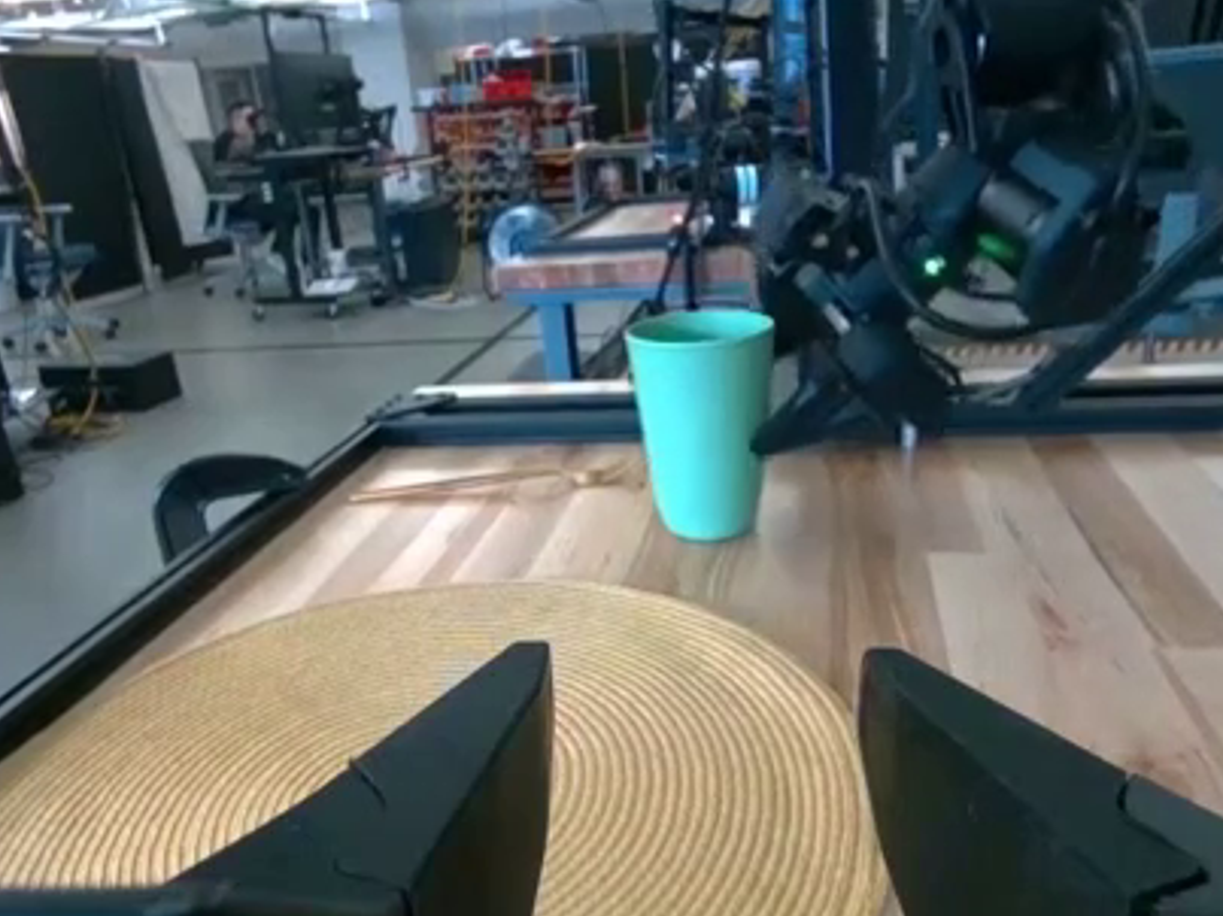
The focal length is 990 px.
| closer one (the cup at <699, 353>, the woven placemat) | the woven placemat |
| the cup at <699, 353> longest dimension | 13.5 cm |
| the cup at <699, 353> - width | 6.7 cm |
